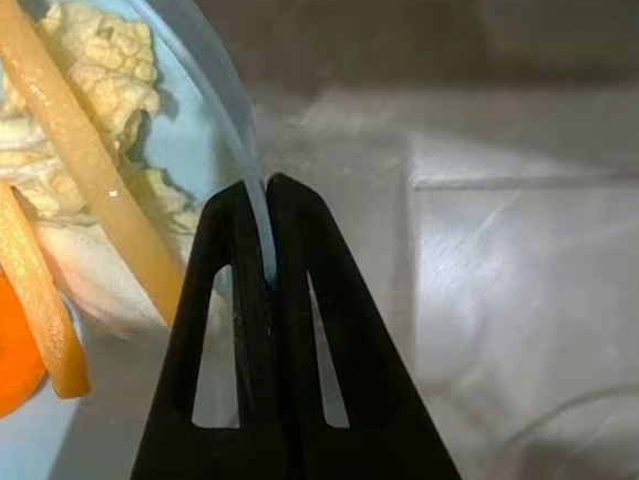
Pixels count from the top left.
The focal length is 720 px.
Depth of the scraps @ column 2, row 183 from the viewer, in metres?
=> Approx. 0.130 metres
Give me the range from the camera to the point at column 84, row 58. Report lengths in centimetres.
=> Approx. 12.5 centimetres
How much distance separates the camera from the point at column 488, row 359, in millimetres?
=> Approx. 622 millimetres
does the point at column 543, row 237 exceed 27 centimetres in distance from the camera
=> Yes
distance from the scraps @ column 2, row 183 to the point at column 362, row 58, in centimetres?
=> Approx. 51.6 centimetres
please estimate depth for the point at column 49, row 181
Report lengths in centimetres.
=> Approx. 13.0 centimetres
